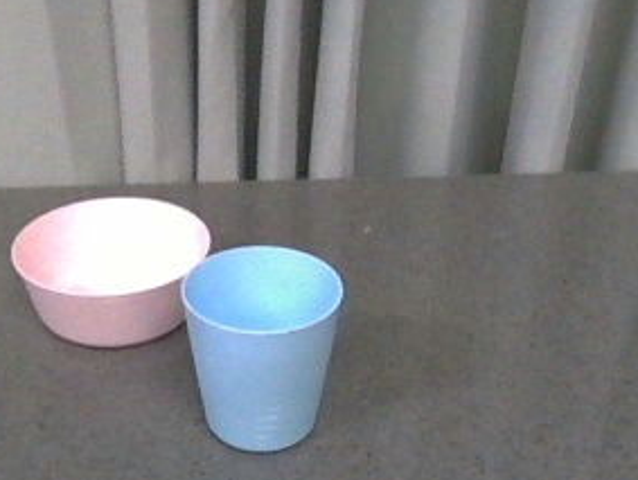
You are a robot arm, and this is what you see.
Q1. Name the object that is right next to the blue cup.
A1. a pink bowl

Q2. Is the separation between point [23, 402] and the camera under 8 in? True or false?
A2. false

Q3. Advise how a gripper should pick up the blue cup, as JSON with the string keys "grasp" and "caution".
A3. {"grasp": "pinch the wall at the rim, with one finger inside and one outside, on a side clear of other objects", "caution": "grip gently, as the thin wall may flex"}

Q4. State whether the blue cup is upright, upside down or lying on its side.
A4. upright

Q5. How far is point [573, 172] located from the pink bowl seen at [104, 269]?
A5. 16 in

